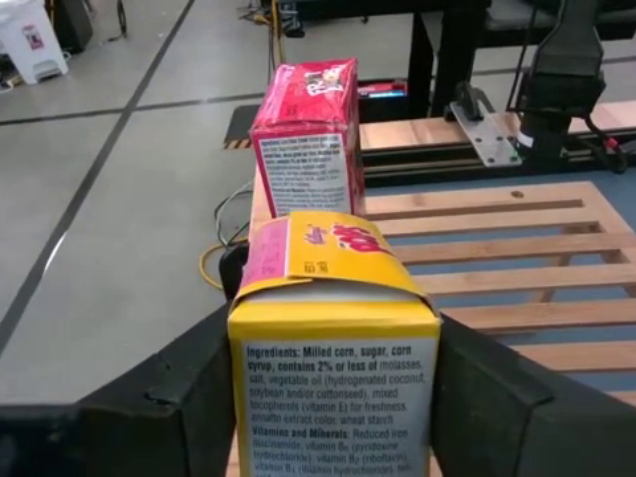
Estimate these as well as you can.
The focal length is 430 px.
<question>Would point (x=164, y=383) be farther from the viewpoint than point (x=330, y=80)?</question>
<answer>No</answer>
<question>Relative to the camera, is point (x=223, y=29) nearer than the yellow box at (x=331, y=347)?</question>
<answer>No</answer>
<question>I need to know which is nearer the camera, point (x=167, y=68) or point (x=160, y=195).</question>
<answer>Point (x=160, y=195)</answer>
